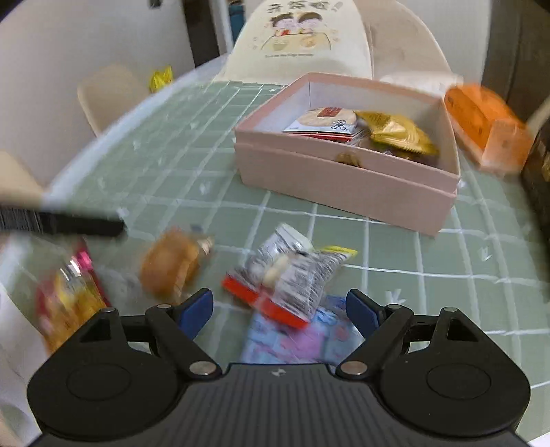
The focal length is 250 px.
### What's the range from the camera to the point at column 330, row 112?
Around 31.6 cm.

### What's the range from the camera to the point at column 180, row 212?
Around 25.7 cm.

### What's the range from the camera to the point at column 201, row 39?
Around 279.3 cm.

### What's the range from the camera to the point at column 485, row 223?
Around 20.3 cm.

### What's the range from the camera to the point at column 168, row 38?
Around 213.1 cm.

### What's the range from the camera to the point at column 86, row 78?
Around 131.8 cm.

